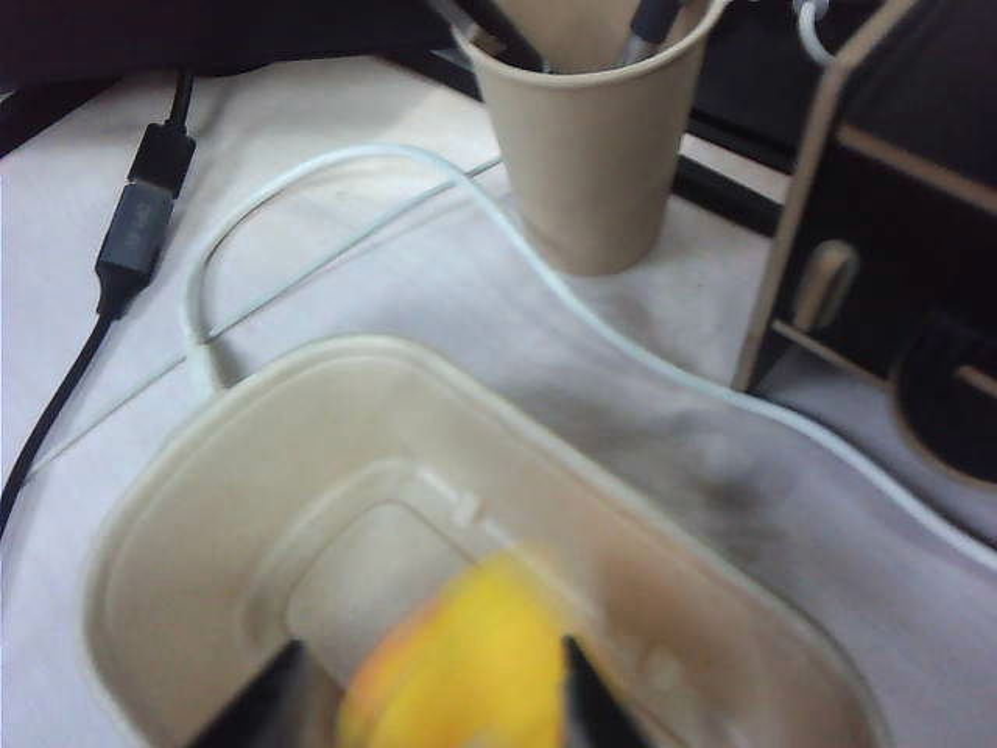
what's the forward distance to the tan cup from the fingertips along the tool axis
Give it in cm. A rough figure will do. 15
Horizontal and vertical move so the jaws point at the tan cup? Give it in cm. A rough figure will do. Positive means right and up. (3, 3)
